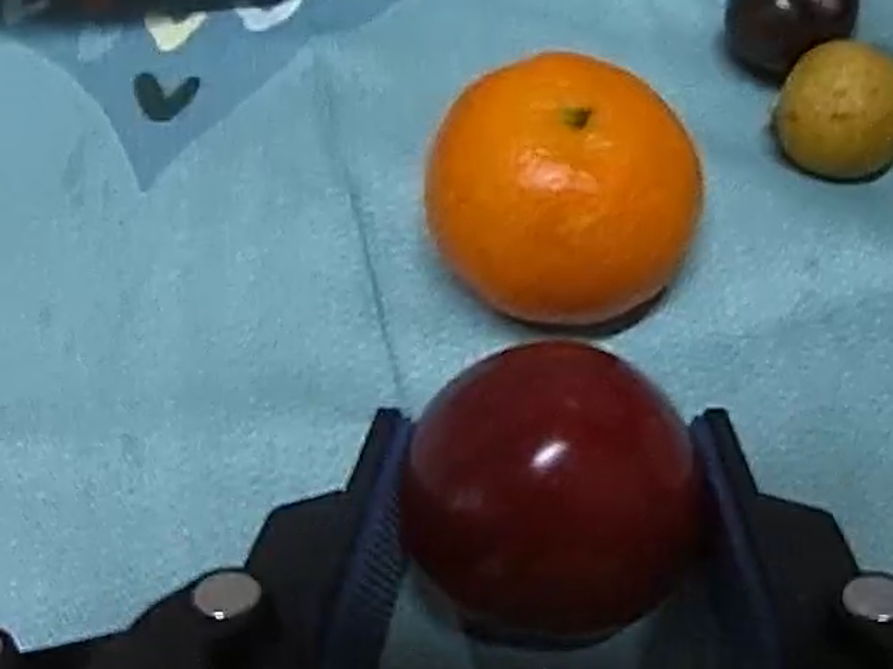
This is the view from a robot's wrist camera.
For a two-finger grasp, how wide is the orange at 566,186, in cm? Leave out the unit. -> 4.2
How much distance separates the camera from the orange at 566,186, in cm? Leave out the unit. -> 12.6
